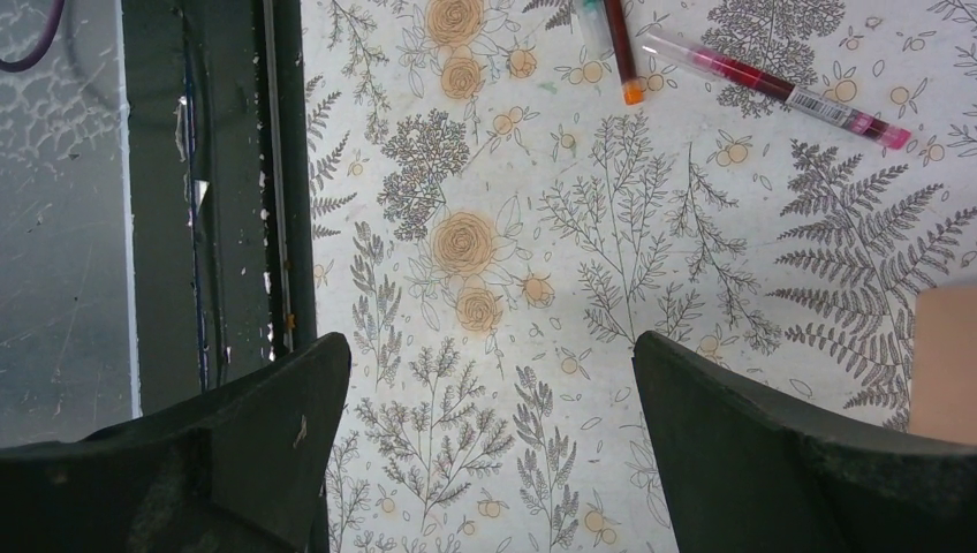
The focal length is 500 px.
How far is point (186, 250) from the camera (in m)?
0.364
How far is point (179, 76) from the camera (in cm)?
37.2
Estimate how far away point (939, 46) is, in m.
0.248
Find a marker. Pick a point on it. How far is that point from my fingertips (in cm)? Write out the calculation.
Where the fingertips would meet: at (490, 343), depth ≈ 14.9 cm
Marker: at (666, 45), depth ≈ 27.8 cm
Ahead = object depth - fingertip depth = 27.8 - 14.9 = 12.9 cm
Right of the fingertips ≈ 9.8 cm
Down from the fingertips ≈ -15.1 cm
Distance = √(ahead² + right² + down²) = √(12.9² + 9.8² + (-15.1)²) = 22.1 cm
